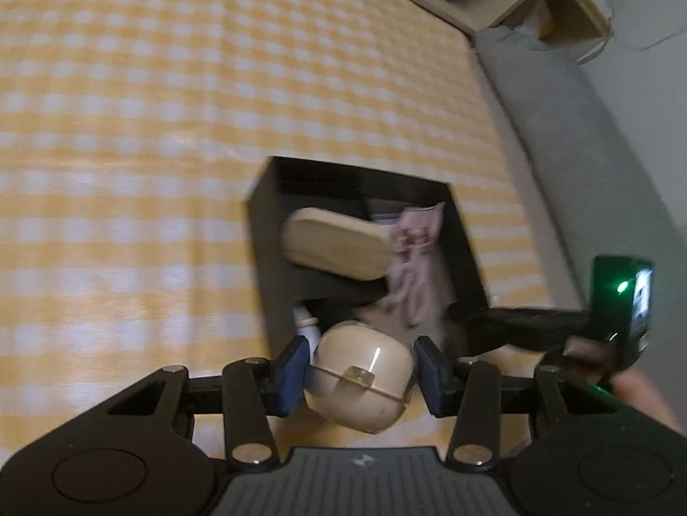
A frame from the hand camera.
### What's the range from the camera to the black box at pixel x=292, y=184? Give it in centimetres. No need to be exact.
30 centimetres

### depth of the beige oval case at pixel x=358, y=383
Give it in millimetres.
127 millimetres

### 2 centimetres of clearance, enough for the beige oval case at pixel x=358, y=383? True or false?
False

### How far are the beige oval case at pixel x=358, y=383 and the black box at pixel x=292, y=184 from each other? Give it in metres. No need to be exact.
0.21 metres

